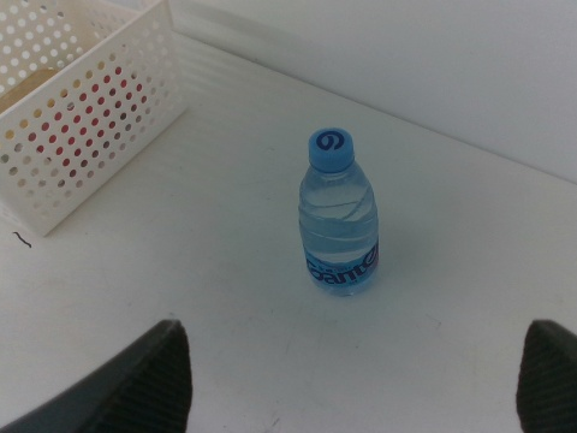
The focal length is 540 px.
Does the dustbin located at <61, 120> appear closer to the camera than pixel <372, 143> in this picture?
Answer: Yes
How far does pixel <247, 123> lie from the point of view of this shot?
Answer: 64.6 cm
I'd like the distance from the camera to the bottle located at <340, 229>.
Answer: 40.7 cm
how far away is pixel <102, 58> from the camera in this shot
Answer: 51.5 cm
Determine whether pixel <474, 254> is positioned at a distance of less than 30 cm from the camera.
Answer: No
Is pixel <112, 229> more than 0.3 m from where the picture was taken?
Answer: Yes
